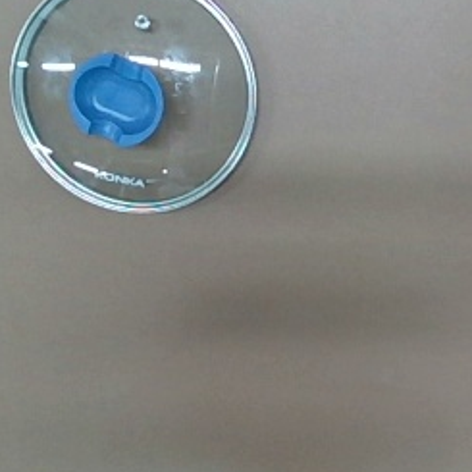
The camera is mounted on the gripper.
**Question:** What's the blue knob at (x=114, y=93)'s width? Tell me briefly.
**Answer:** About 0.061 m across.

**Question:** If I'm looking through this camera, how far away is the blue knob at (x=114, y=93)? Tell me briefly.
**Answer:** That's 0.482 m.

